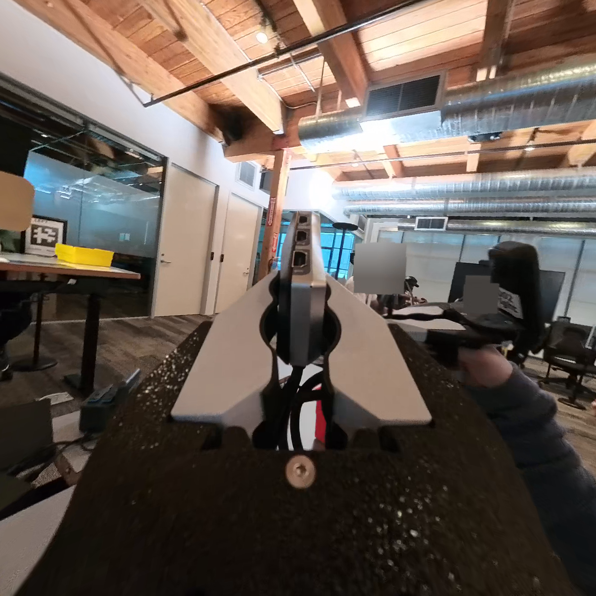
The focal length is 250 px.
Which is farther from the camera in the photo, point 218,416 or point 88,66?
point 88,66

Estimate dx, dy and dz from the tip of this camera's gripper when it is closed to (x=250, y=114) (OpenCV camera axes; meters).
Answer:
(-0.752, -2.915, 3.845)

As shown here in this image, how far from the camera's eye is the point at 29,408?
37.3 centimetres

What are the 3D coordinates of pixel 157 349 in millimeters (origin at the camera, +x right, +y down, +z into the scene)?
(-1516, 560, 2692)

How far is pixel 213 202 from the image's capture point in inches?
177.86

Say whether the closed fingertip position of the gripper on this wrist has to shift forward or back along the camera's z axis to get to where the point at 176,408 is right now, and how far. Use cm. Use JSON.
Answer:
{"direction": "back", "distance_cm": 8.7}

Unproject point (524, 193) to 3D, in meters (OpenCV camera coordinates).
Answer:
(3.475, -1.605, 3.842)

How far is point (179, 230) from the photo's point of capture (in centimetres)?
408.5

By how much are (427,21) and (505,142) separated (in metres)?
2.386

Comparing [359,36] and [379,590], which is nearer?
[379,590]

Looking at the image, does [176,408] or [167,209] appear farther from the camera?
[167,209]

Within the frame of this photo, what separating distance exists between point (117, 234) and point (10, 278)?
2.559 metres

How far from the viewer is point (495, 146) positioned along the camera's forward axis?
3777 mm

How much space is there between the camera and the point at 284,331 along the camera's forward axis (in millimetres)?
103

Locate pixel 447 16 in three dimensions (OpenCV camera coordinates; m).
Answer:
(1.294, -2.439, 2.170)

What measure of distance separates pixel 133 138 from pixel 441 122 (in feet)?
11.909

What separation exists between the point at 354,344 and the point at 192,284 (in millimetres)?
4787

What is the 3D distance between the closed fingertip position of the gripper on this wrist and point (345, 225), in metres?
3.906

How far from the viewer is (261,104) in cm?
328.4

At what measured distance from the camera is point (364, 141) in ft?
9.149

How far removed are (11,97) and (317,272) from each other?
4.149 m

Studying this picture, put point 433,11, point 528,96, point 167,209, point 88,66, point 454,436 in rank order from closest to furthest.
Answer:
1. point 454,436
2. point 528,96
3. point 433,11
4. point 88,66
5. point 167,209

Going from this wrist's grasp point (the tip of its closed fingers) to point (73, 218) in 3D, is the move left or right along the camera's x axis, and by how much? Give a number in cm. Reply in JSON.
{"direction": "left", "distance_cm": 266.1}

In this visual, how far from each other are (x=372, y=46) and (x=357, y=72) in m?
0.235

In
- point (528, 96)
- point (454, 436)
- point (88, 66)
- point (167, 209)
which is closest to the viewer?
point (454, 436)

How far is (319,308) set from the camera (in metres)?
0.097

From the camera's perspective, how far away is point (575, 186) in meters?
3.487
